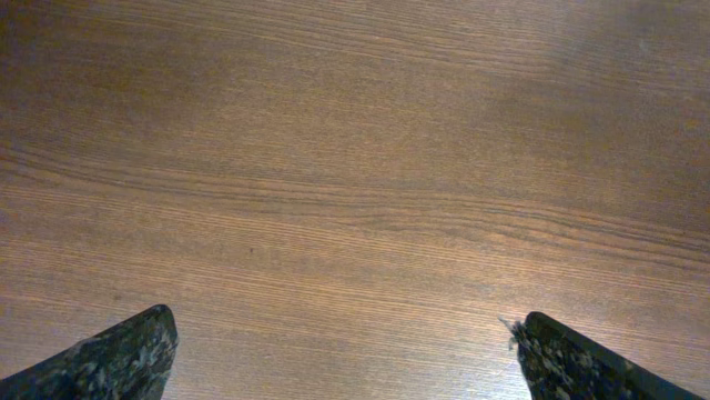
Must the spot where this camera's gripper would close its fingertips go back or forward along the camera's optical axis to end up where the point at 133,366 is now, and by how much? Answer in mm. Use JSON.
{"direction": "back", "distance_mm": 19}

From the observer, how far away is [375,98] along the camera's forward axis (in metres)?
0.351

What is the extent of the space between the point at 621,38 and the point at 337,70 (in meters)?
0.300

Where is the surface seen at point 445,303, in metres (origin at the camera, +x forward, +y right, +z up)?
(0.317, 0.079, -0.091)

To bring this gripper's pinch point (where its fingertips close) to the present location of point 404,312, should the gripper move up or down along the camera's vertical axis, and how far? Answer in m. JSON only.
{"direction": "down", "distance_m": 0.064}

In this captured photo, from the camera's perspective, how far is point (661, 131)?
1.164ft

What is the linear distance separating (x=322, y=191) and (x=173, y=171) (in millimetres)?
138

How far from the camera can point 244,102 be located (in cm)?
34.5

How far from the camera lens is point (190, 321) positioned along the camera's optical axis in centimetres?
30.7

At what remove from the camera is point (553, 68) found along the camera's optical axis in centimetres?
36.4

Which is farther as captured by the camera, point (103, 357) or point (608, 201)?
point (608, 201)

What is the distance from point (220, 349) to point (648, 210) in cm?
41.2

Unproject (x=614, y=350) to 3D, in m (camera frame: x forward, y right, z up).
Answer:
(0.315, 0.228, -0.132)

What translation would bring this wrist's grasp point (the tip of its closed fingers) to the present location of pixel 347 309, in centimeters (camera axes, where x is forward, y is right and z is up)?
(21.9, -0.6, -6.1)

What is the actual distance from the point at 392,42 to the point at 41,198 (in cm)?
35.9

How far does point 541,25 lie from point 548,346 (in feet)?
1.281

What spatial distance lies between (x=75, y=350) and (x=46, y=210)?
339 millimetres

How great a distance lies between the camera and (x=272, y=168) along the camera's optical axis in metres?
0.334

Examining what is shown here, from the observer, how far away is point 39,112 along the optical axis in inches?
13.23

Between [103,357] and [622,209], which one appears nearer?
[103,357]

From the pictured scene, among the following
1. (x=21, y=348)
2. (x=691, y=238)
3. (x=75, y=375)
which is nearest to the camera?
(x=75, y=375)

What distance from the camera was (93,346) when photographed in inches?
2.71

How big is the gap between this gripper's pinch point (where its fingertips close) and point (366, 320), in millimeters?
229

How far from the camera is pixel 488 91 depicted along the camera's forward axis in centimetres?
35.6

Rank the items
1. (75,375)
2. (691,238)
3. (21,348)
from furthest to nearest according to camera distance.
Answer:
(691,238), (21,348), (75,375)

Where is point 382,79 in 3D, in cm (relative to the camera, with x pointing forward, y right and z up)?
(35.5, 2.6, 11.9)

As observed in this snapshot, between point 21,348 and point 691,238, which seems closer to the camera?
point 21,348
